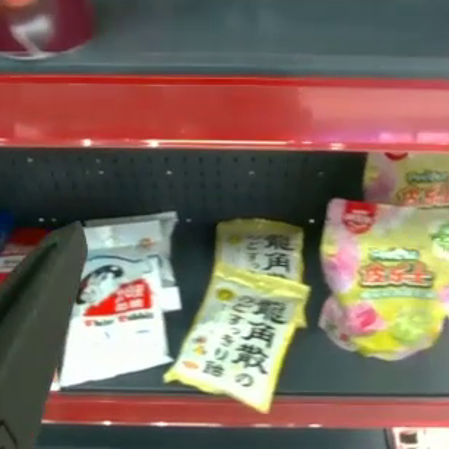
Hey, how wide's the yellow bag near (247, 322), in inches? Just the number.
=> 4.8
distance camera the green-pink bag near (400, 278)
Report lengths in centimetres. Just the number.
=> 54.7
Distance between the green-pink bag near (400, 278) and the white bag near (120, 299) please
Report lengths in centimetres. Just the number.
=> 34.7
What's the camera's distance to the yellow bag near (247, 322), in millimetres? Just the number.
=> 629
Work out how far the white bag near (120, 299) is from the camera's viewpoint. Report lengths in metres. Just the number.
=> 0.633
